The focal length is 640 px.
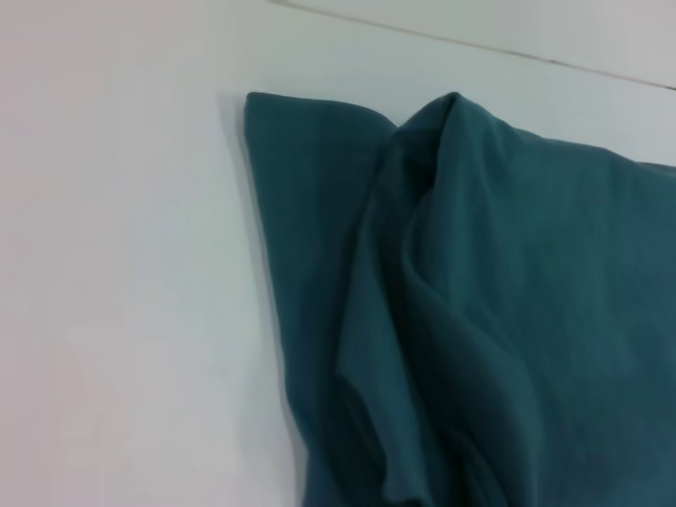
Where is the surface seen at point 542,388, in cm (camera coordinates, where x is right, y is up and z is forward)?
(7.8, -4.8, 23.8)

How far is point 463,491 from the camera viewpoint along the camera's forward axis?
0.210m

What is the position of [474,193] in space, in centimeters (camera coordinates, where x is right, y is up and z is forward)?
(5.5, 2.5, 24.7)

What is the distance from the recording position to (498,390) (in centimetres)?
20.4

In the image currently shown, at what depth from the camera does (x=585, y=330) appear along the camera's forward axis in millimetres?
261

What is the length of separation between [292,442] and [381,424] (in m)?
0.029

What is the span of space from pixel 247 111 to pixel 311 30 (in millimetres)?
75

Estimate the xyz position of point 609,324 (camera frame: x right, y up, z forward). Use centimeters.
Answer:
(11.6, -2.8, 27.0)

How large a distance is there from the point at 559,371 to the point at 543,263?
45 mm

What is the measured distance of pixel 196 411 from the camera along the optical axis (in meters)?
0.198

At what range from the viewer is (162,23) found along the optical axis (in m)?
0.272

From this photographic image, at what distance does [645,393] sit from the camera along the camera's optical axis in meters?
0.261

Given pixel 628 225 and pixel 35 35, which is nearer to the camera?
pixel 35 35

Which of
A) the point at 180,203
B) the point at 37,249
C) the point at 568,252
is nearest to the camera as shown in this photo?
the point at 37,249

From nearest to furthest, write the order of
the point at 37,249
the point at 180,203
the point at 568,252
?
the point at 37,249 < the point at 180,203 < the point at 568,252

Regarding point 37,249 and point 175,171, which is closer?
point 37,249

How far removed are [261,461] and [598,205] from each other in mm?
193

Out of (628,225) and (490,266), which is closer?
(490,266)

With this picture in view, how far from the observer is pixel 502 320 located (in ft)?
0.789

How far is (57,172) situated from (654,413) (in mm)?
241

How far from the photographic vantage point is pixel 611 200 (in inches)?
11.83

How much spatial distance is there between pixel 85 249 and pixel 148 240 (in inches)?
0.81

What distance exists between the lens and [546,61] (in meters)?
0.390
